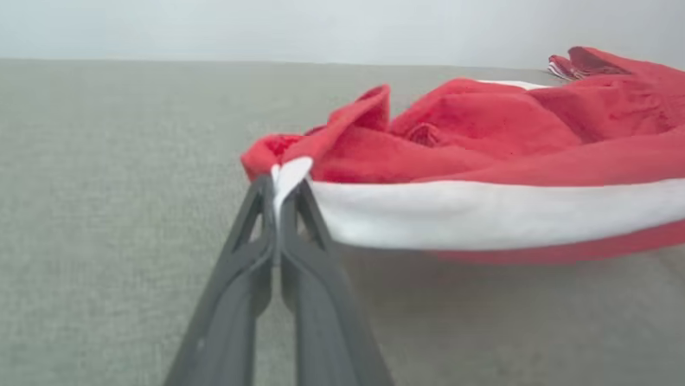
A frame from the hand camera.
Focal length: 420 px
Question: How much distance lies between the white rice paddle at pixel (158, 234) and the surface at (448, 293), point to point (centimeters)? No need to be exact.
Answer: Not in this picture

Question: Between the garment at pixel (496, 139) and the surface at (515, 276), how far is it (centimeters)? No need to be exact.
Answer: Approx. 8 centimetres

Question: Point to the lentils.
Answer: No lentils in view

